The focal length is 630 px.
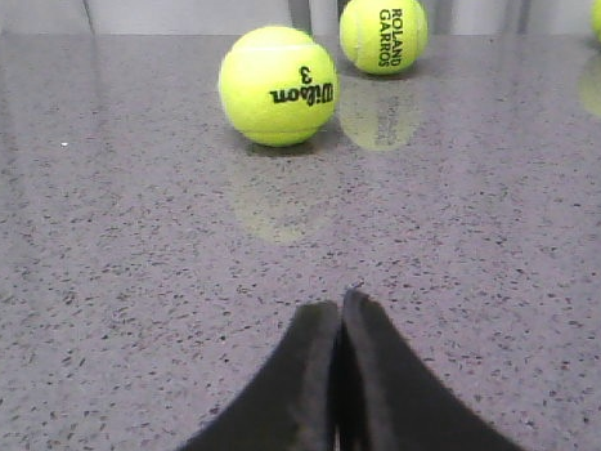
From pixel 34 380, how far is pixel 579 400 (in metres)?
0.176

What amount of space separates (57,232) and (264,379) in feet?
0.781

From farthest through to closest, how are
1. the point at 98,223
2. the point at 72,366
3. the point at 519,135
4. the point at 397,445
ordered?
the point at 519,135 → the point at 98,223 → the point at 72,366 → the point at 397,445

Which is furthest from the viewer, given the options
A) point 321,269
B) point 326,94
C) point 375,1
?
point 375,1

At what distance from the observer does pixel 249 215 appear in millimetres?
309

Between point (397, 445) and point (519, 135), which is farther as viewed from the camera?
point (519, 135)

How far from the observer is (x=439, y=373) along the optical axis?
0.689 feet

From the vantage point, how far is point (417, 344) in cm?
22.3

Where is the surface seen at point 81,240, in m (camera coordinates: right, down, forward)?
(-0.099, 0.006, 0.295)

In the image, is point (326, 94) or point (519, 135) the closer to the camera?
point (326, 94)

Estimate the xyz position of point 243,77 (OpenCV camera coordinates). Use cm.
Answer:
(-3.1, -8.0, 34.2)

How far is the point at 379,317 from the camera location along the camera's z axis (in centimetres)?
11.0

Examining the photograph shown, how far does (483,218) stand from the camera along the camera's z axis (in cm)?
29.8

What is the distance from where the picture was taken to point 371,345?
0.100m

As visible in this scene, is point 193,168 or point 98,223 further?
point 193,168

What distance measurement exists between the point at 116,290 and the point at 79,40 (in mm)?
447

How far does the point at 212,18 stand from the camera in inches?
24.68

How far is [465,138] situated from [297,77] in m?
0.115

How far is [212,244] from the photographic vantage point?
28.7cm

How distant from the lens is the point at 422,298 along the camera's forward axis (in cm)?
24.5

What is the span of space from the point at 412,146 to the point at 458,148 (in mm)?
28

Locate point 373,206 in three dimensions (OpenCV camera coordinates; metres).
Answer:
(0.037, -0.009, 0.312)

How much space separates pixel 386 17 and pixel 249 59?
0.160 meters
